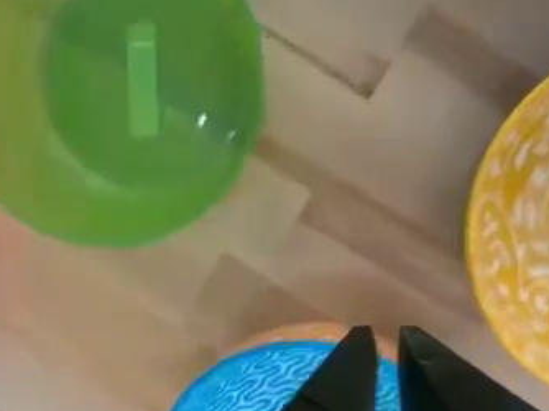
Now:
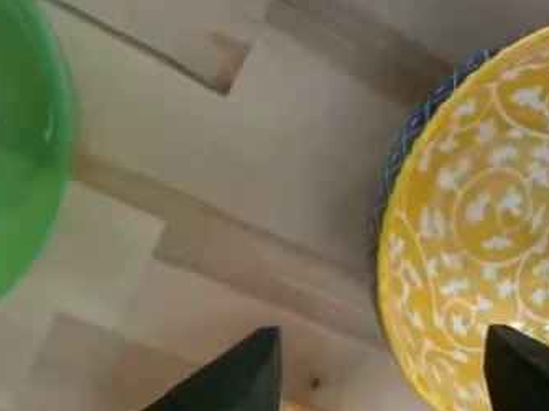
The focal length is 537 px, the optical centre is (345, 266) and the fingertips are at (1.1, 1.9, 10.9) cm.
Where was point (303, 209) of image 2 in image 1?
[419, 195]
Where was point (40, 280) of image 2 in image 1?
[215, 228]
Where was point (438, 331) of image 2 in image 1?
[521, 303]
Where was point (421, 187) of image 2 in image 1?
[516, 181]
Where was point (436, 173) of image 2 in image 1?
[530, 171]
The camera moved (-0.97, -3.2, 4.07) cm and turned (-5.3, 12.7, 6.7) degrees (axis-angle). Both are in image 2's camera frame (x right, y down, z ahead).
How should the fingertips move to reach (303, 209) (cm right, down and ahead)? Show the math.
Same point in image 1: (419, 195)
Lens distortion: small
Corrected for the turn = (419, 195) rotated by (5.3, -12.7, -6.7) degrees = (288, 143)
Disparity in y = 143 − 209 = -66 px
Pixels from centre = 143 − 266 = -123 px
Depth = (focal length × move down − pixels from centre × move ahead) / disparity = (537 × (-3.2) − (-123) × 4.07) / (-66) = (-1718.4 − (-500.61)) / (-66) = -1217.79 / (-66) = 18.5 cm
Right of the camera = (x − centre x) × depth / focal length = (303 − 345) × 18.5 / 537 = -1.4 cm
Down from the camera = (y − centre y) × depth / focal length = (209 − 266) × 18.5 / 537 = -2.0 cm
From the fingertips = (right, down, depth) − fingertips = (-1.4, -2.0, 18.5) − (1.1, 1.9, 10.9) = (-2.5, -3.9, 7.6) cm
If I closed now, would that point be between the fingertips? no
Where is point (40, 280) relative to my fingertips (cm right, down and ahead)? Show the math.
Same point in image 1: (215, 228)
Lens distortion: small
Corrected for the turn = (215, 228) rotated by (5.3, -12.7, -6.7) degrees = (70, 196)
Disparity in y = 196 − 280 = -84 px
Pixels from centre = 196 − 266 = -70 px
Depth = (focal length × move down − pixels from centre × move ahead) / disparity = (537 × (-3.2) − (-70) × 4.07) / (-84) = (-1718.4 − (-284.9)) / (-84) = -1433.5 / (-84) = 17.1 cm
Right of the camera = (x − centre x) × depth / focal length = (40 − 345) × 17.1 / 537 = -9.7 cm
Down from the camera = (y − centre y) × depth / focal length = (280 − 266) × 17.1 / 537 = 0.4 cm
From the fingertips = (right, down, depth) − fingertips = (-9.7, 0.4, 17.1) − (1.1, 1.9, 10.9) = (-10.8, -1.5, 6.2) cm
If I closed now, would that point be between the fingertips? no
